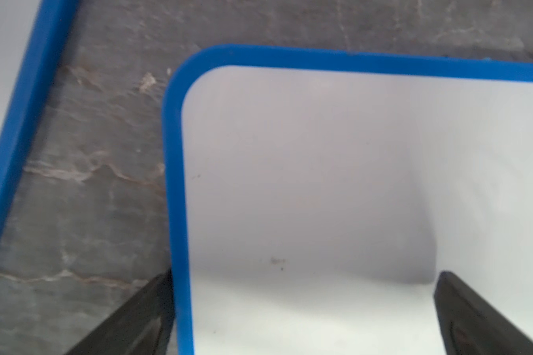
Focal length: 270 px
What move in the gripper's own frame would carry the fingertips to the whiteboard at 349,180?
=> The move is 1.7 cm right, 3.4 cm up and 1.4 cm forward.
